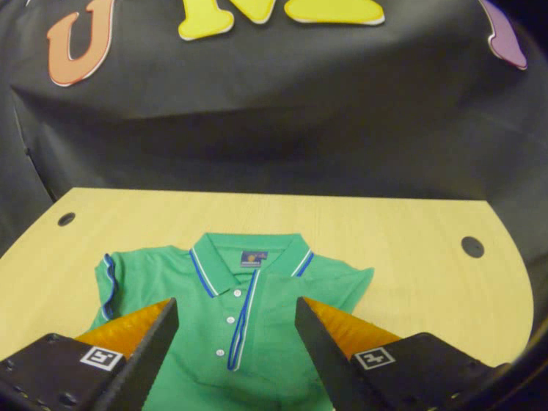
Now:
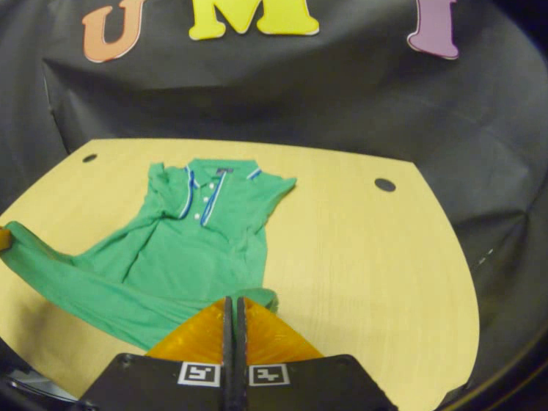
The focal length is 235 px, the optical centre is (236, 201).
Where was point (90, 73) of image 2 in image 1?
[61, 101]
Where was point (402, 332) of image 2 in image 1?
out of view
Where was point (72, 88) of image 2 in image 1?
[47, 122]
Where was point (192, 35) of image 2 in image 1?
[184, 34]
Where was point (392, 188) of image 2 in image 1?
[480, 251]
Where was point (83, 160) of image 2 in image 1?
[60, 221]
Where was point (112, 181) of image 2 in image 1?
[91, 267]
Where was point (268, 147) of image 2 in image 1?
[314, 201]
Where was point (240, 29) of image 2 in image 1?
[259, 18]
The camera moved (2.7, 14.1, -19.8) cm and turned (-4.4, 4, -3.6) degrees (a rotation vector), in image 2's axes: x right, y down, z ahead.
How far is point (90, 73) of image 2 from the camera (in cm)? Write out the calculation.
Same point in image 1: (61, 101)
Lens distortion: too large to triangulate
Depth ~ 60.0 cm
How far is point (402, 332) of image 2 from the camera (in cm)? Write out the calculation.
Same point in image 1: out of view, so can't triangulate
Depth ~ 21.3 cm
